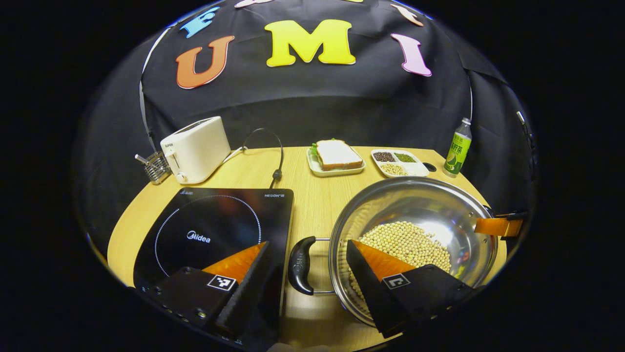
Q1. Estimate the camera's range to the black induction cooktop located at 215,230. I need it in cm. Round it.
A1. approximately 18 centimetres

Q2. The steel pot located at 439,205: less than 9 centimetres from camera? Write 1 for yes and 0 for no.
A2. 0

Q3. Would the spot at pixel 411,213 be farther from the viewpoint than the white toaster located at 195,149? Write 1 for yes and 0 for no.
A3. 0

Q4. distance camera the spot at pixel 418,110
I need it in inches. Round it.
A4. approximately 20 inches

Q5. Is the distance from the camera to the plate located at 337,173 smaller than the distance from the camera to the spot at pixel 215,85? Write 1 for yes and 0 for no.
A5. 1

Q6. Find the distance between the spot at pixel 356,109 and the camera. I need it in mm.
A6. approximately 526 millimetres

